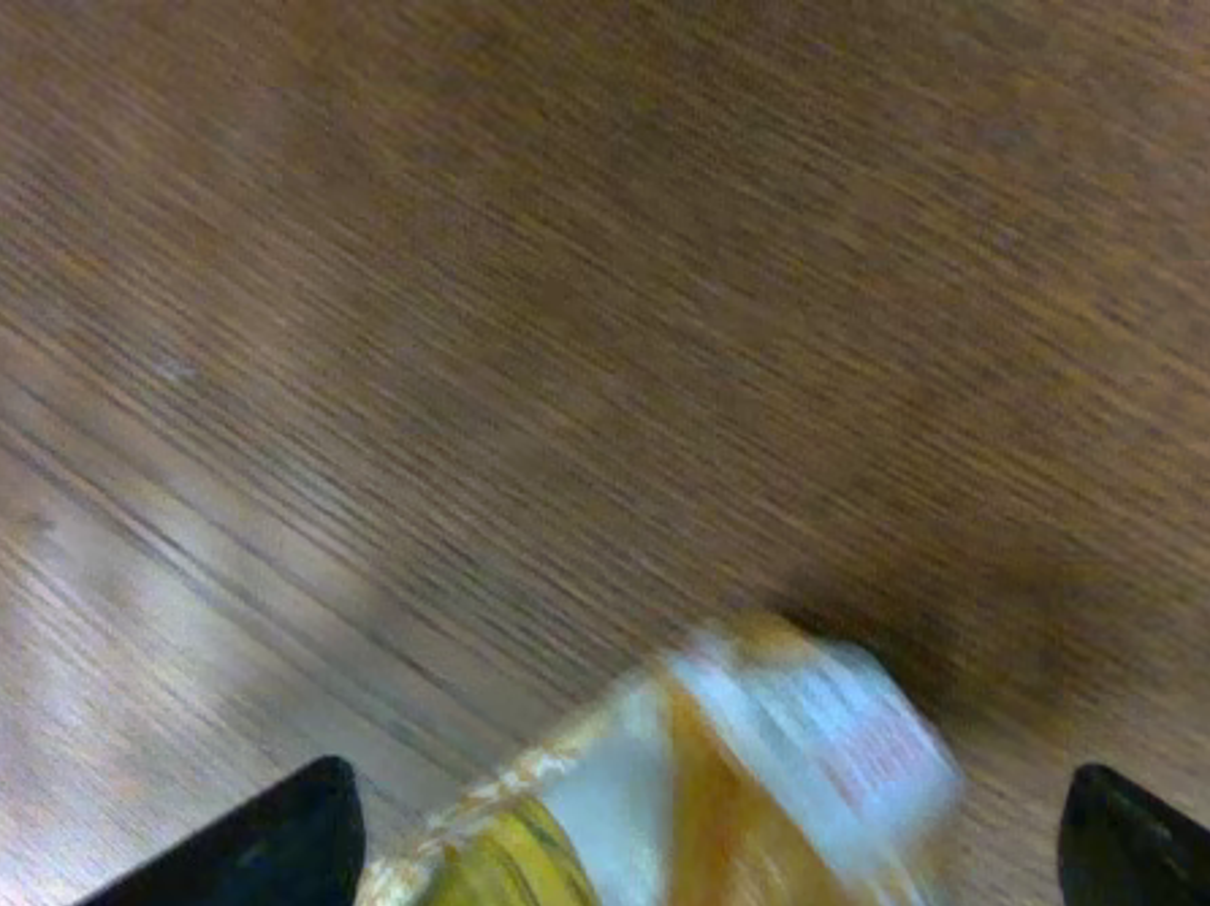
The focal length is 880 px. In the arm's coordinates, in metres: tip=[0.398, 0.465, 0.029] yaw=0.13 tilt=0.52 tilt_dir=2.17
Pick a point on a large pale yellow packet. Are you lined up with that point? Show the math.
Large pale yellow packet: pixel (695, 774)
Spot straight below the gripper: (735, 772)
Offset right in the image ≈ -0.005 m
Offset up in the image ≈ 0.000 m
Image right, in the arm's axes = (cos(yaw), sin(yaw)) = (cos(0.13), sin(0.13)) = (0.992, 0.130)
Image up, in the arm's axes = (-sin(yaw), cos(yaw)) = (-0.130, 0.992)
Move = offset right * image right + offset up * image up = -0.005 * (0.992, 0.130) + 0.000 * (-0.130, 0.992) = (-0.005, -0.001) m
New position = tip + move = (0.398, 0.465) + (-0.005, -0.001) = (0.393, 0.464) m
Distance to move = sqrt((-0.005)^2 + (-0.001)^2) = 0.005 m
Lined up (within 0.02 m)? 0.005 < 0.02, so yes
